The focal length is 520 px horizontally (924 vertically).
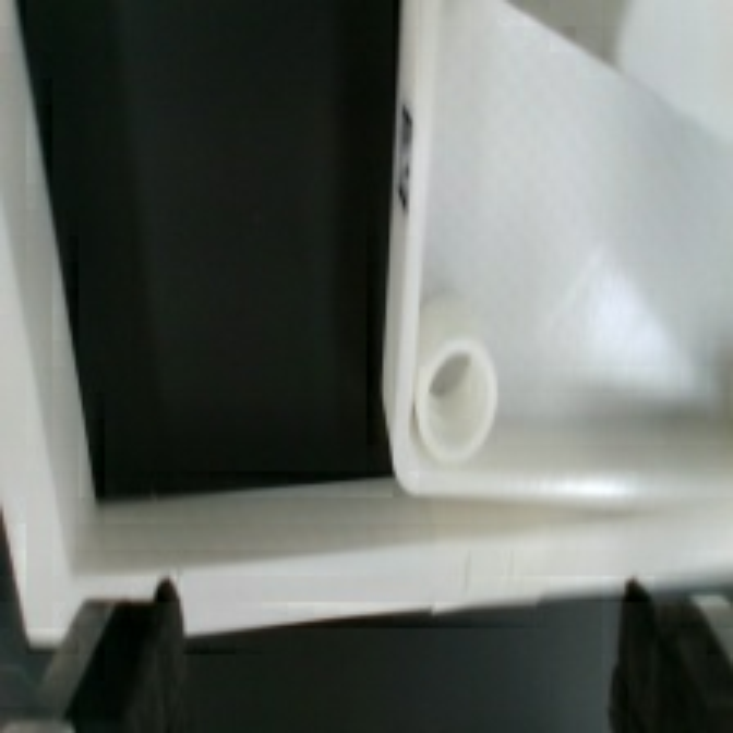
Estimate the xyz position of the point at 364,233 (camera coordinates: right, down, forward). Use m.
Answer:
(-0.003, -0.030, 0.216)

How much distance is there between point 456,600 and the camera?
23.7cm

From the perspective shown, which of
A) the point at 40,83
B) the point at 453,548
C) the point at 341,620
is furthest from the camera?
the point at 341,620

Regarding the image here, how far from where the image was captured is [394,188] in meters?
0.21

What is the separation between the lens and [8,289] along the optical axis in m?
0.18

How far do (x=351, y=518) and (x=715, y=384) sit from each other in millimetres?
183

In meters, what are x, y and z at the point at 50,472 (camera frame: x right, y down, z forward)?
(-0.120, 0.024, 0.195)

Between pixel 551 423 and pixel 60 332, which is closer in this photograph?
pixel 60 332

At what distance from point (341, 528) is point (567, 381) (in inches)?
4.47

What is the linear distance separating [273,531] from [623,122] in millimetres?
179

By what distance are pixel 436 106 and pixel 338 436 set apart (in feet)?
0.31

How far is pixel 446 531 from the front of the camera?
22.9 centimetres

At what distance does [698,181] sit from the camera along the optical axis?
0.23m

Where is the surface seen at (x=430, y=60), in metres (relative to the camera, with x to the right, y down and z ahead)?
(0.021, -0.060, 0.185)

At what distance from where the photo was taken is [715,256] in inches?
9.37

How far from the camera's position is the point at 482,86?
20.6cm

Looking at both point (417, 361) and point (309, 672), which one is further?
point (309, 672)

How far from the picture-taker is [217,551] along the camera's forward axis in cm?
22.5

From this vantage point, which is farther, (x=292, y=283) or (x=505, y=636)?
(x=505, y=636)

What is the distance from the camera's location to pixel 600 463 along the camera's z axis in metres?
0.24

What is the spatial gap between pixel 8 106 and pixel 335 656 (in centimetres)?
19.8

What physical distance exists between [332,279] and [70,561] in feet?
0.40

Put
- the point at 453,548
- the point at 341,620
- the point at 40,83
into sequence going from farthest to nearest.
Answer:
the point at 341,620
the point at 453,548
the point at 40,83
